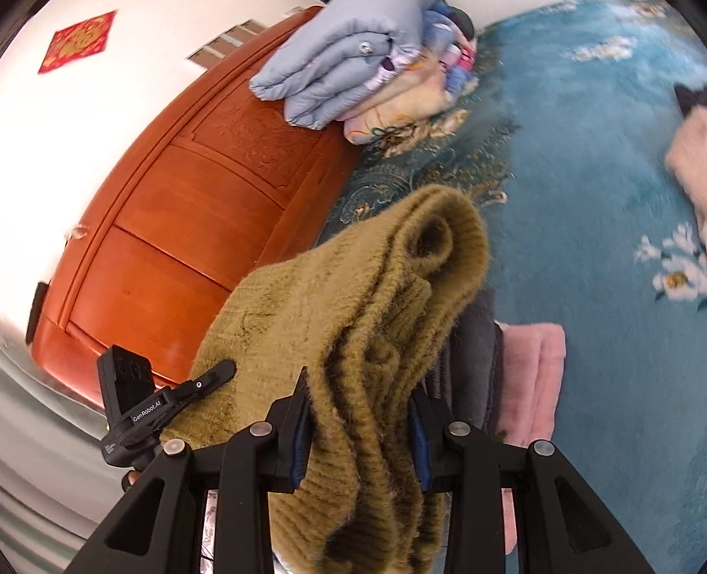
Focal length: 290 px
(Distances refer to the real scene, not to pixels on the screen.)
> what is distance between pixel (x=183, y=214) and pixel (x=557, y=227)
760mm
> Give me the range from the camera to pixel (x=173, y=451).
59mm
> I want the depth gap: how far behind pixel (x=524, y=470) is pixel (x=557, y=227)?
222mm
> Along the viewing direction, how far away is pixel (x=183, y=214)?
620mm
> What depth does the camera see pixel (x=579, y=434) at?
165mm
> does pixel (x=209, y=100) exceed 1100mm in distance from the camera
Return a boolean.
false
> How far do you reckon pixel (x=173, y=451) is from pixel (x=301, y=174)?
840mm
